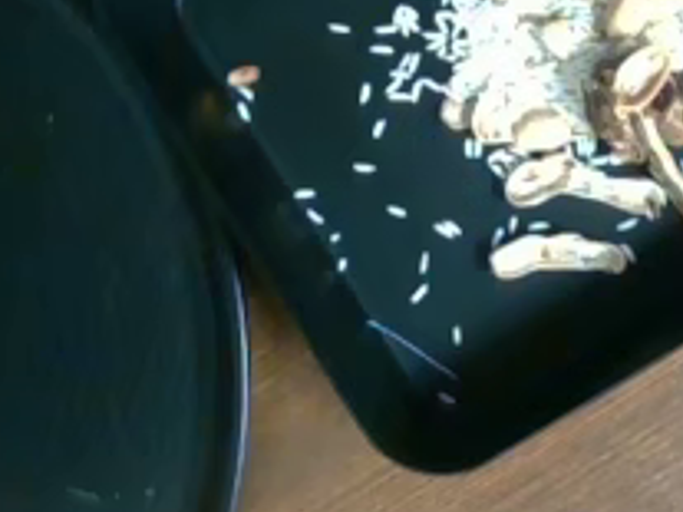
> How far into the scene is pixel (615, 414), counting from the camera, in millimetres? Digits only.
326
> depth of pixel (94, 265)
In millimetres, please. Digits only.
357
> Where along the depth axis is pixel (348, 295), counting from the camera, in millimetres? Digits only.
340
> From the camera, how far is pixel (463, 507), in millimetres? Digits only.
340
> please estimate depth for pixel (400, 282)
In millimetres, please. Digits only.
337
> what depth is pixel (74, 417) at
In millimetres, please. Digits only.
363
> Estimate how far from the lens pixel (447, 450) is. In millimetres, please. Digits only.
327
